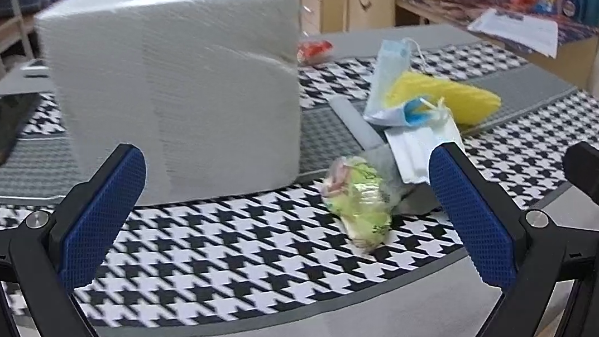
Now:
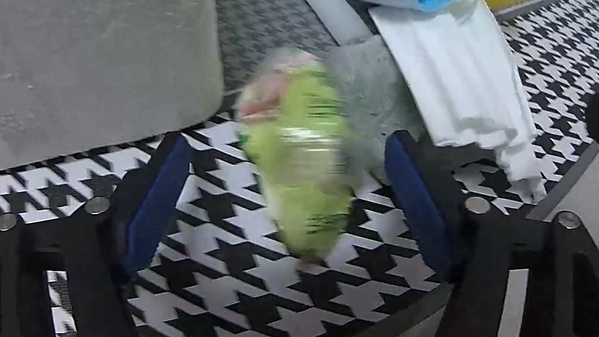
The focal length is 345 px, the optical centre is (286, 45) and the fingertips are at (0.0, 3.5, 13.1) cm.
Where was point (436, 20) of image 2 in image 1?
[419, 131]
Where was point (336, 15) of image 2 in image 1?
[364, 134]
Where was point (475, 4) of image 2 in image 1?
[447, 120]
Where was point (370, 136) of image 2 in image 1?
[388, 190]
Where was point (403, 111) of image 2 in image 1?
[397, 180]
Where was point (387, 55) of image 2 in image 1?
[390, 152]
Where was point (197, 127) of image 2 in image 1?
[281, 189]
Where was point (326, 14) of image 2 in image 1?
[358, 134]
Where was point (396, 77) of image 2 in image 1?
[393, 163]
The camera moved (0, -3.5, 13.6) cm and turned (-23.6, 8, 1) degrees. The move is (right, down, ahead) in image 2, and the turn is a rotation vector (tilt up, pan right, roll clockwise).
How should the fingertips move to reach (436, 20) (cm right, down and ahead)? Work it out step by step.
Match in image 1: (419, 131)
Lens distortion: large, but it has little effect on this depth
With the camera's turn undone = (419, 131) rotated by (23.6, -8, -1) degrees = (364, -16)
Disparity in x = 364 - 436 = -72 px
Pixels from centre = 364 - 286 = 78 px
Depth = (focal length * move right - pixels from centre * move ahead) / disparity = (345 * 0 - 78 * 13.6) / (-72) = (0 - 1060.8) / (-72) = -1060.8 / (-72) = 14.7 cm
Right of the camera ~ 6.9 cm
Down from the camera ~ -1.2 cm
Offset = (right, down, depth) - fingertips = (6.9, -1.2, 14.7) - (0.0, 3.5, 13.1) = (6.9, -4.7, 1.6) cm
If I closed now, would that point be between the fingertips? no
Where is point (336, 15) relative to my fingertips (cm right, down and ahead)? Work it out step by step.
Match in image 1: (364, 134)
Lens distortion: too large to triangulate
Estimated depth ~ 20.4 cm
Right of the camera = (x - centre x) * depth / focal length = (336 - 286) * 20.4 / 345 = 3.0 cm
Down from the camera = (y - centre y) * depth / focal length = (15 - 45) * 20.4 / 345 = -1.8 cm
Offset = (right, down, depth) - fingertips = (3.0, -1.8, 20.4) - (0.0, 3.5, 13.1) = (3.0, -5.3, 7.3) cm
If I closed now, would that point be between the fingertips? no
